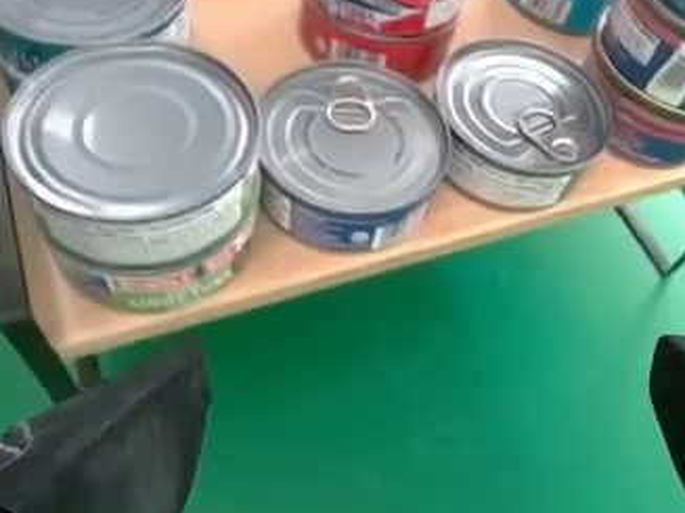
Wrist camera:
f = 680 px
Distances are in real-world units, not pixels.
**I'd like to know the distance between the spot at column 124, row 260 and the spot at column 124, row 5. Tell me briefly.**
Estimated: 10.9cm.

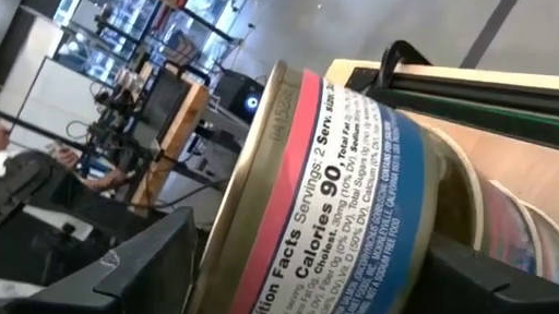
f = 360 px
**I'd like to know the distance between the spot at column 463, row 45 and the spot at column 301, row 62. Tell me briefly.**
Estimated: 130.1cm.

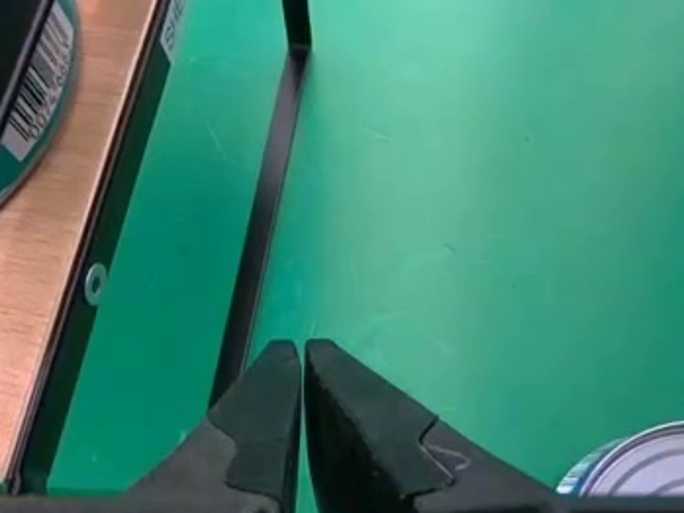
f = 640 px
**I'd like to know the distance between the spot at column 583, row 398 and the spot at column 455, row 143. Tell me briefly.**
Estimated: 10.8cm.

